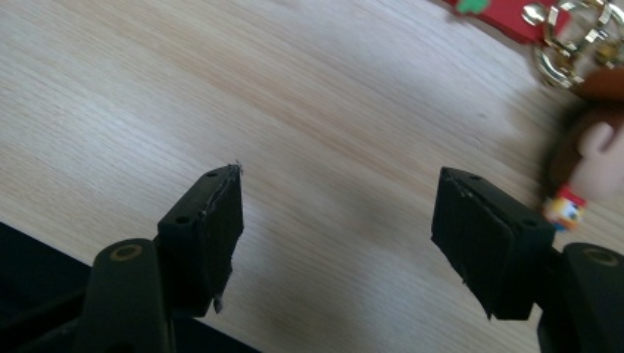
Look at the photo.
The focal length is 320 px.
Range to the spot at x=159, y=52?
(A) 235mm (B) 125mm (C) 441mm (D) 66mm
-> (B) 125mm
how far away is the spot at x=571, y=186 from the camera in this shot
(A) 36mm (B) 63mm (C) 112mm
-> (C) 112mm
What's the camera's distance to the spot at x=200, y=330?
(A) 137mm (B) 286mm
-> (A) 137mm
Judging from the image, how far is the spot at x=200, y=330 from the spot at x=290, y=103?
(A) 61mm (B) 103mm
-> (B) 103mm
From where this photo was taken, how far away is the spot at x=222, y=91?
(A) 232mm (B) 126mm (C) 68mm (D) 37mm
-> (B) 126mm
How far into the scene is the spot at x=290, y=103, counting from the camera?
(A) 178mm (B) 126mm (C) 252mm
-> (B) 126mm
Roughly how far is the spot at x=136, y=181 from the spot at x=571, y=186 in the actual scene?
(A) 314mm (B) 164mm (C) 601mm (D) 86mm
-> (B) 164mm
